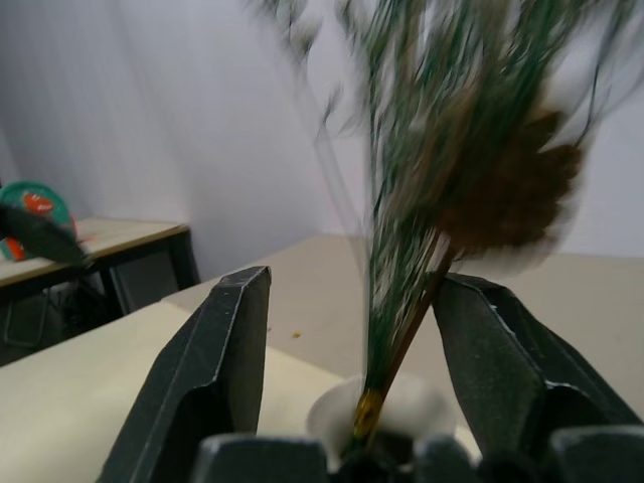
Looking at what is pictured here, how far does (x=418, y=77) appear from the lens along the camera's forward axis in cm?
9.3

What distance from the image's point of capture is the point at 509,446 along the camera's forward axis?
6.7cm

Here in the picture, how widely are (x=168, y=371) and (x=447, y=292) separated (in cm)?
6.5

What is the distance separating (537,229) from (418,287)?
0.095ft

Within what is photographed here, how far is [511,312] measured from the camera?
0.074 meters

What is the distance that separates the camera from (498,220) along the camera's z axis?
8.7cm

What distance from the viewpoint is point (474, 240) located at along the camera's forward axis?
0.289 feet

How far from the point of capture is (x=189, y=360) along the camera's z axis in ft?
0.207

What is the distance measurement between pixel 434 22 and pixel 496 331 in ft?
0.227

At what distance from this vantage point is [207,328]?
0.068 m

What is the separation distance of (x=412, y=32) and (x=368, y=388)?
8.8 centimetres

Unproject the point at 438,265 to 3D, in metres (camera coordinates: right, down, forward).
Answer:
(0.028, 0.005, 0.090)

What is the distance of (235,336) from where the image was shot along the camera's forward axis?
6.9 cm

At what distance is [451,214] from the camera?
0.290ft

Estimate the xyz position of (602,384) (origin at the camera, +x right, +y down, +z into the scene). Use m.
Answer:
(0.046, 0.023, 0.063)

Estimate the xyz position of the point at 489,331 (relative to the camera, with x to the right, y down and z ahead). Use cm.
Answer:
(3.2, 1.7, 7.3)

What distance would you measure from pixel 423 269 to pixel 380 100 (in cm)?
4.2
